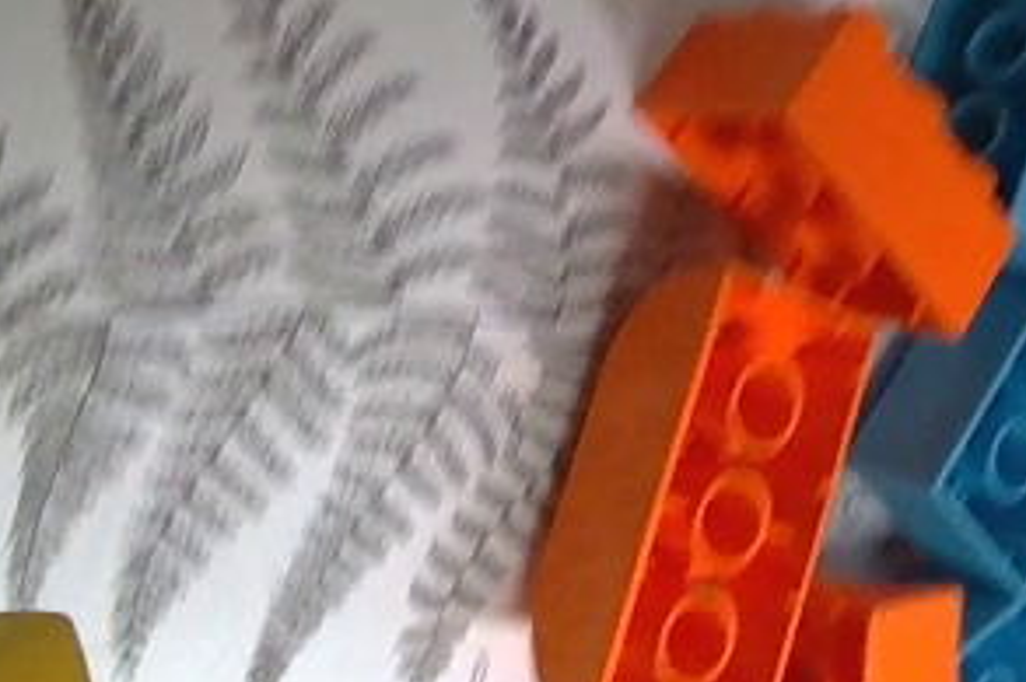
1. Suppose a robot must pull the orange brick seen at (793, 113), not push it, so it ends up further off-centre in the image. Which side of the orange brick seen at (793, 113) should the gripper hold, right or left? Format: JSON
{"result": "right"}
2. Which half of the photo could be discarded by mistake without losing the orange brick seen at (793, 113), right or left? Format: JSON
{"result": "left"}
